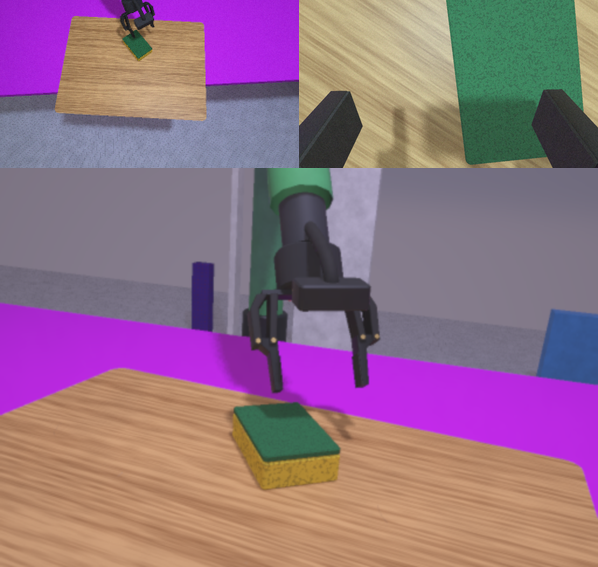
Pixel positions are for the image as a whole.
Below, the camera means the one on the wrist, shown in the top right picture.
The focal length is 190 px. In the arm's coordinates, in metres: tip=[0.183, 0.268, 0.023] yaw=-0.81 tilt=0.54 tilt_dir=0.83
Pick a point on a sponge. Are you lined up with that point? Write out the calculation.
Sponge: pixel (510, 71)
Going straight down, the gripper lands at: (450, 93)
Gap right in the image ≈ 0.036 m
Gap up in the image ≈ 0.017 m
Image right, in the arm's axes = (cos(yaw), sin(yaw)) = (cos(-0.81), sin(-0.81)) = (0.689, -0.724)
Image up, in the arm's axes = (-sin(yaw), cos(yaw)) = (0.724, 0.689)
Move = gap right × image right + gap up × image up = 0.036 × (0.689, -0.724) + 0.017 × (0.724, 0.689) = (0.037, -0.014) m
Goal = tip + move = (0.183, 0.268) + (0.037, -0.014) = (0.220, 0.254) m
Distance to move = √(0.037² + (-0.014)²) = 0.040 m
Lined up (within 0.02 m)? 0.040 ≥ 0.02, so no
